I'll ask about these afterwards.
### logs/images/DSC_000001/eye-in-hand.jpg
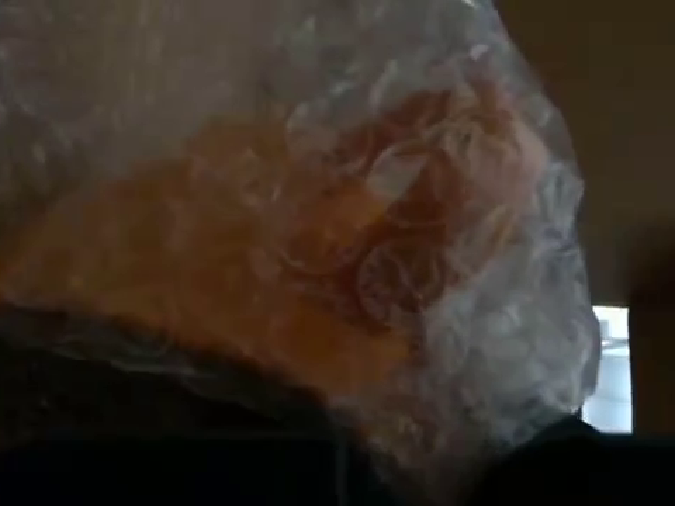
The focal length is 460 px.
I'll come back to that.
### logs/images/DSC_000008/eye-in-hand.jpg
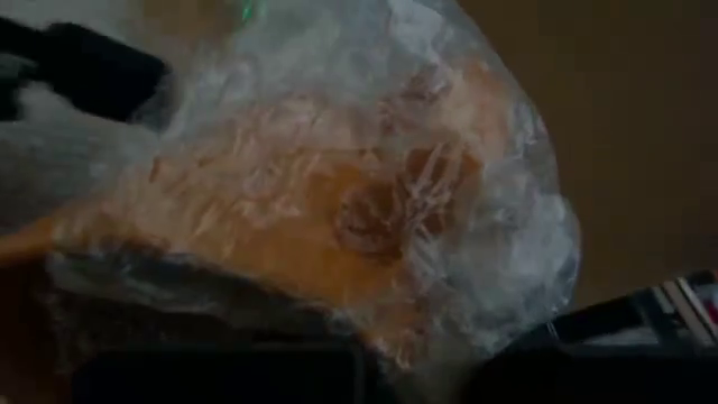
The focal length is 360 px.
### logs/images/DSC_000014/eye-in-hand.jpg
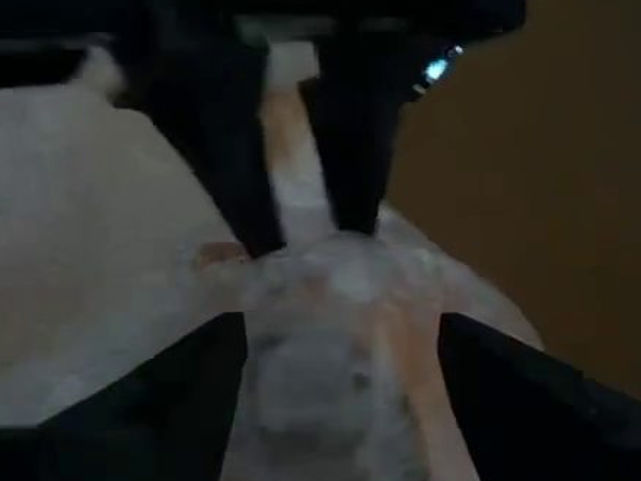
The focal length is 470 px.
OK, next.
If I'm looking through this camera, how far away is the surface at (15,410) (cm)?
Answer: The camera is 14.7 cm from the surface at (15,410).
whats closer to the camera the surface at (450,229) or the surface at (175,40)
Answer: The surface at (175,40) sits closer.
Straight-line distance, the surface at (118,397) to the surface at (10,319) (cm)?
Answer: Roughly 13.4 cm.
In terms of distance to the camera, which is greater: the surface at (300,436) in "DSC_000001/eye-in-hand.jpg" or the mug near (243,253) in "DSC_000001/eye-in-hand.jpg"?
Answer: The mug near (243,253) in "DSC_000001/eye-in-hand.jpg" is the more distant one.
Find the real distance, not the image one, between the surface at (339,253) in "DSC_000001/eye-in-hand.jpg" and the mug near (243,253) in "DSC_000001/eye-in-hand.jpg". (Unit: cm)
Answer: Around 1.4 cm.
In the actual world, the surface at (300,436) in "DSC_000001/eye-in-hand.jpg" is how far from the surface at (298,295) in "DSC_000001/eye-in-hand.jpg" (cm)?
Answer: I'd say 3.2 cm.
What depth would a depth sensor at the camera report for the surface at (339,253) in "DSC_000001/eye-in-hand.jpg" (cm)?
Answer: The camera is 6.6 cm from the surface at (339,253) in "DSC_000001/eye-in-hand.jpg".
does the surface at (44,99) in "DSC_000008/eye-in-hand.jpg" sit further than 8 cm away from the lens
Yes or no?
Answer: yes
